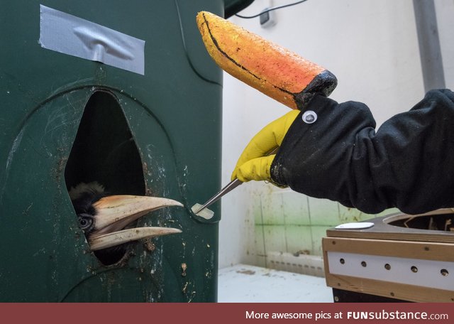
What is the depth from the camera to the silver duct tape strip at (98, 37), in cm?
49.8
